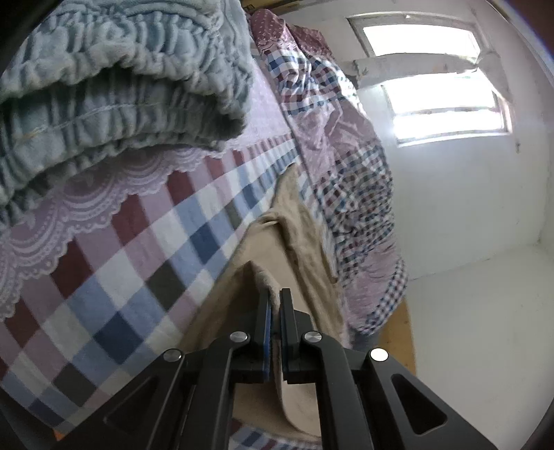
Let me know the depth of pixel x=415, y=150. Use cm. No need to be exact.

109 centimetres.

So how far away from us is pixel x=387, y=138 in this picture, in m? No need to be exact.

1.11 metres.

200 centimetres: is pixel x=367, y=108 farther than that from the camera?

No.

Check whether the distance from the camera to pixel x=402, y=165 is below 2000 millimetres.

Yes.

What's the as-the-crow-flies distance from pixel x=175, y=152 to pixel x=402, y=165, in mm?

1464 millimetres.

